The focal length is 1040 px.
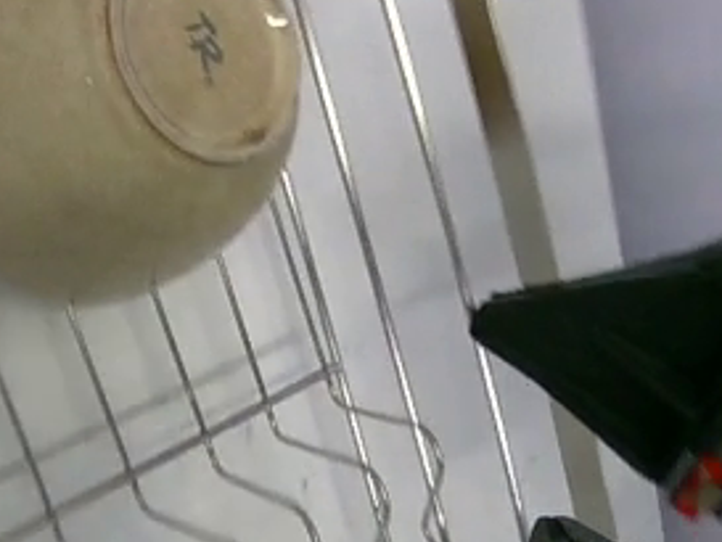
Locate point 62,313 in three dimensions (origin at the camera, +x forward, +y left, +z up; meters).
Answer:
(0.318, 0.093, -0.013)

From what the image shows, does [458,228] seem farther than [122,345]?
Yes

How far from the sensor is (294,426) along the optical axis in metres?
0.385

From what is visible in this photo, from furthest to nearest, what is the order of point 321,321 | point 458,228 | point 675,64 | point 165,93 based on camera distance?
point 675,64
point 458,228
point 321,321
point 165,93

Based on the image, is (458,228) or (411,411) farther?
(458,228)

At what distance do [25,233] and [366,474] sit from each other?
0.663 ft

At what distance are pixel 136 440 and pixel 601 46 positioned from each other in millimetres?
408

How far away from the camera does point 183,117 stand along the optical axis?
0.239m

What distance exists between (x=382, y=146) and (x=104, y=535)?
0.202 meters

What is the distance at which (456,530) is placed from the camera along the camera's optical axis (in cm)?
45.1

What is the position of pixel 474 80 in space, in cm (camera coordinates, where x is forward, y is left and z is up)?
(49.3, -5.1, 8.5)

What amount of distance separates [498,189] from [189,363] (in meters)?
0.203

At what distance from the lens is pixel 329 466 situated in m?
0.396

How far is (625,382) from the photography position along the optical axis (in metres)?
0.309

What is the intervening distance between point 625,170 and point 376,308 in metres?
0.263

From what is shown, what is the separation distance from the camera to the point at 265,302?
382mm

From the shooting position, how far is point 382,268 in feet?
1.418

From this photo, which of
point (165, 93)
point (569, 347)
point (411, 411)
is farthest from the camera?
point (411, 411)

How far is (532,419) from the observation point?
0.500 metres

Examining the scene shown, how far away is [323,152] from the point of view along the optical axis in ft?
1.359

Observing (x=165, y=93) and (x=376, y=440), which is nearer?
(x=165, y=93)

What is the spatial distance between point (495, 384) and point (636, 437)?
6.85 inches

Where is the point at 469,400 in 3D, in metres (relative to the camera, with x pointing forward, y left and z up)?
(0.466, -0.048, -0.058)
